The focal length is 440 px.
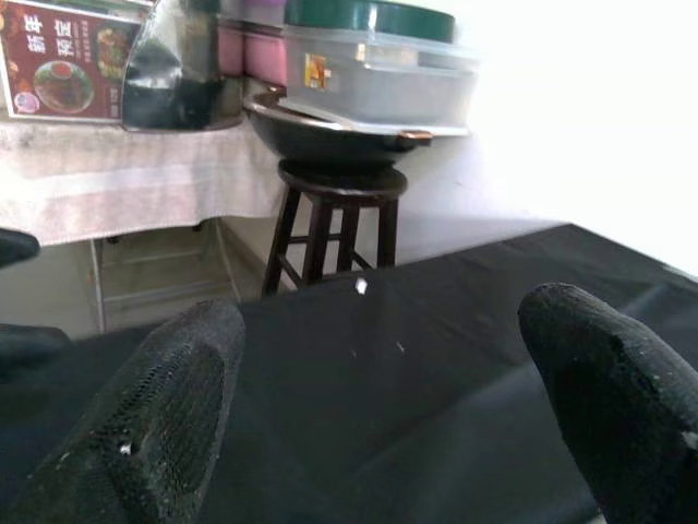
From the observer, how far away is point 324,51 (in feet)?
2.44

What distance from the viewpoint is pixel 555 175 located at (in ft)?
2.38

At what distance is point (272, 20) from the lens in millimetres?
909

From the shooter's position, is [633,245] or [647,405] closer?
[647,405]

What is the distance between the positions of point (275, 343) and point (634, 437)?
29.7 cm

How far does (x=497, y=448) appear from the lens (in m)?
0.28

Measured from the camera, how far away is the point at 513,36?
0.75 metres

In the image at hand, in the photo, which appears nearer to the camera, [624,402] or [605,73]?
[624,402]

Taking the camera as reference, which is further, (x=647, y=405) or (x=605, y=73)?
(x=605, y=73)

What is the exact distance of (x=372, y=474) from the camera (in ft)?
0.83

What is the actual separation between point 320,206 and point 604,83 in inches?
19.31

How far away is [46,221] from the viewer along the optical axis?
83.8cm

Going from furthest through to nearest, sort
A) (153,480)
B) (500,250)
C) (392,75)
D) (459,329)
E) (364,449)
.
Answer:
(392,75) → (500,250) → (459,329) → (364,449) → (153,480)

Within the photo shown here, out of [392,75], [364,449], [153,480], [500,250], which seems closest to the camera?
[153,480]

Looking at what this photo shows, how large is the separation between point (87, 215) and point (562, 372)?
973mm

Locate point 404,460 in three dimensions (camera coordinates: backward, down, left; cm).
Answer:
(-26.5, 12.3, -3.1)

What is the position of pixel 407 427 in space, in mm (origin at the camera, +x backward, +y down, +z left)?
(-287, 112, -36)

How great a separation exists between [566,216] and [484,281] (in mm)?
323

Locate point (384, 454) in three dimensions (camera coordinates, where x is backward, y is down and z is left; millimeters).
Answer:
(-266, 120, -19)

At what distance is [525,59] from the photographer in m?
0.74

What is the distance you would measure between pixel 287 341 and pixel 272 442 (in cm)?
9.6

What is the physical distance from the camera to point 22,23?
2.353ft

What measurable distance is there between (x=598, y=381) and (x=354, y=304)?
0.34 meters
